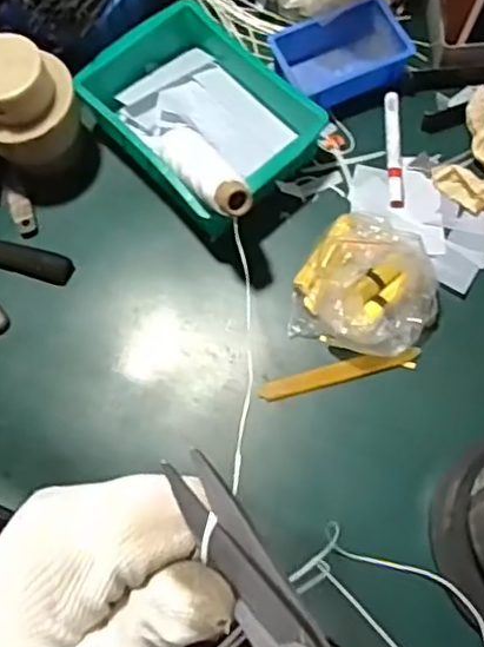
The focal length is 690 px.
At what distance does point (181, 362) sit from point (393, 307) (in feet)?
0.74

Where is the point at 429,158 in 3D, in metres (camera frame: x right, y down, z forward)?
(0.213, -0.188, 0.780)

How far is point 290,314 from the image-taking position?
0.73 meters

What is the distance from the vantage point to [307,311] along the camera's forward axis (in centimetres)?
72.2

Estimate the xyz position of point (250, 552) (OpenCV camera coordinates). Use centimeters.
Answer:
(0.2, 6.7, 20.9)

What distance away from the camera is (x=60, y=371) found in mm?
735

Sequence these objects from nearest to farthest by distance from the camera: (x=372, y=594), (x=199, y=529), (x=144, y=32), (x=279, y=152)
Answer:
(x=199, y=529) → (x=372, y=594) → (x=279, y=152) → (x=144, y=32)

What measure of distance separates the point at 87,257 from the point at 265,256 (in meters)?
0.20

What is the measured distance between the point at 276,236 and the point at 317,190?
7.4cm

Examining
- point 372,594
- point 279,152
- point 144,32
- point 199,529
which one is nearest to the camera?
point 199,529

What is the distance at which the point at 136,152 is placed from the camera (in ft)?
2.51

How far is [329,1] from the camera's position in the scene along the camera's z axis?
0.78m

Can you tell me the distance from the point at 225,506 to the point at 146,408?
0.51m

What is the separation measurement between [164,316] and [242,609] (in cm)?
55.5

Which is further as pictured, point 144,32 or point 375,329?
point 144,32

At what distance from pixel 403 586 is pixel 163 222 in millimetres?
447

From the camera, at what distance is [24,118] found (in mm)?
699

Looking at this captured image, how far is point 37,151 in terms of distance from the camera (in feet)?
2.52

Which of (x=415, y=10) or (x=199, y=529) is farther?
(x=415, y=10)

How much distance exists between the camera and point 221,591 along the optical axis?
7.97 inches

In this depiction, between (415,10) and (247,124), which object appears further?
(415,10)

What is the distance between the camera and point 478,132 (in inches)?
30.09

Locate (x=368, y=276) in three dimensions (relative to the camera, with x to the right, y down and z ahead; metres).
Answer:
(0.131, -0.050, 0.724)
